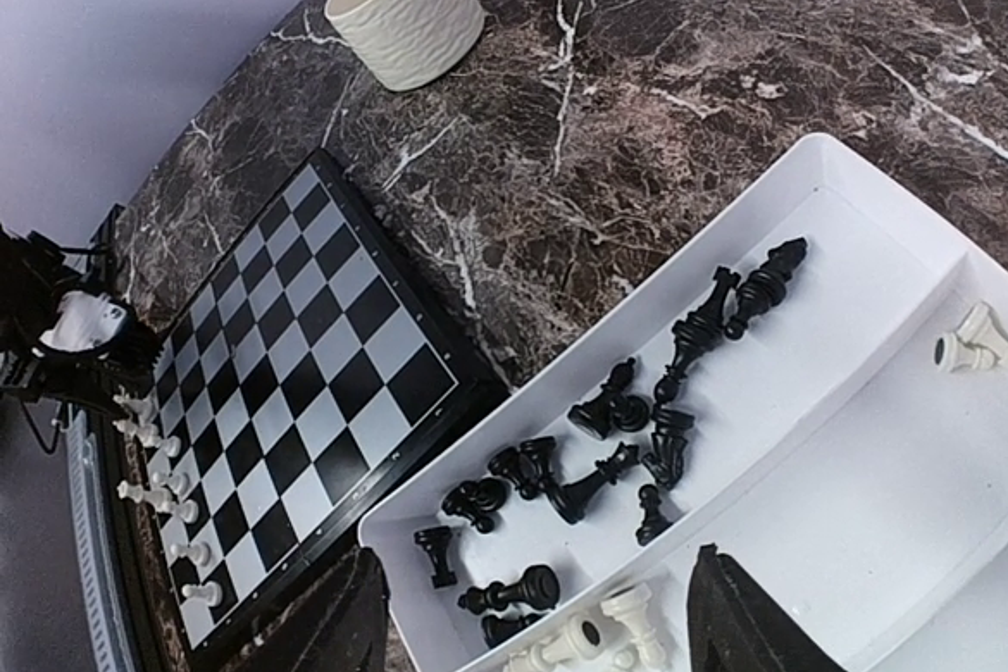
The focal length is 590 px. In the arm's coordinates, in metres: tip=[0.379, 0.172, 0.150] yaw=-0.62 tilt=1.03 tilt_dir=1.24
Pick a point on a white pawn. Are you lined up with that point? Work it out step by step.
White pawn: pixel (626, 605)
Spot straight below the gripper: (692, 582)
Offset right in the picture ~ -0.024 m
Offset up in the picture ~ -0.007 m
Picture right, in the arm's axes = (cos(yaw), sin(yaw)) = (cos(-0.62), sin(-0.62)) = (0.814, -0.581)
Picture up, in the arm's axes = (-sin(yaw), cos(yaw)) = (0.581, 0.814)
Move = offset right * picture right + offset up * picture up = -0.024 * (0.814, -0.581) + (-0.007) * (0.581, 0.814) = (-0.024, 0.008) m
New position = tip + move = (0.379, 0.172) + (-0.024, 0.008) = (0.355, 0.180) m
Distance to move = sqrt((-0.024)**2 + 0.008**2) = 0.025 m
Lined up (within 0.02 m)? 0.025 >= 0.02, so no
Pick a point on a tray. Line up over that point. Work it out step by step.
Tray: pixel (874, 485)
Spot straight below the gripper: (692, 582)
Offset right in the picture ~ 0.073 m
Offset up in the picture ~ 0.026 m
Picture right, in the arm's axes = (cos(yaw), sin(yaw)) = (cos(-0.62), sin(-0.62)) = (0.814, -0.581)
Picture up, in the arm's axes = (-sin(yaw), cos(yaw)) = (0.581, 0.814)
Move = offset right * picture right + offset up * picture up = 0.073 * (0.814, -0.581) + 0.026 * (0.581, 0.814) = (0.075, -0.021) m
New position = tip + move = (0.379, 0.172) + (0.075, -0.021) = (0.454, 0.151) m
Distance to move = sqrt(0.075**2 + (-0.021)**2) = 0.078 m
Already lined up (within 0.02 m)? 0.078 >= 0.02, so no
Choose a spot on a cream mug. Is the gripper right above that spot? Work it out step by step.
Cream mug: pixel (404, 11)
Spot straight below the gripper: (692, 582)
Offset right in the picture ~ -0.135 m
Offset up in the picture ~ 0.349 m
Picture right, in the arm's axes = (cos(yaw), sin(yaw)) = (cos(-0.62), sin(-0.62)) = (0.814, -0.581)
Picture up, in the arm's axes = (-sin(yaw), cos(yaw)) = (0.581, 0.814)
Move = offset right * picture right + offset up * picture up = -0.135 * (0.814, -0.581) + 0.349 * (0.581, 0.814) = (0.093, 0.363) m
New position = tip + move = (0.379, 0.172) + (0.093, 0.363) = (0.472, 0.535) m
Distance to move = sqrt(0.093**2 + 0.363**2) = 0.375 m
Lined up (within 0.02 m)? 0.375 >= 0.02, so no
